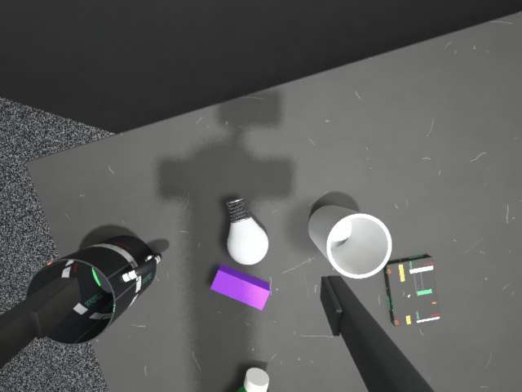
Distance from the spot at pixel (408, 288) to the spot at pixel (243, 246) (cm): 23.1
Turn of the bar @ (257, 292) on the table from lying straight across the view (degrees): 24
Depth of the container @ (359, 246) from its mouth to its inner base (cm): 9.4
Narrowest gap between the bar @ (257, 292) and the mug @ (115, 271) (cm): 6.9
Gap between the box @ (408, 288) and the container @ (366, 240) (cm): 5.6
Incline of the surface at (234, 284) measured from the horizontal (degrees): 0
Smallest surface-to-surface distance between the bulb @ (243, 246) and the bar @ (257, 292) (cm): 2.0
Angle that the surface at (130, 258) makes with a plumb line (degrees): 0
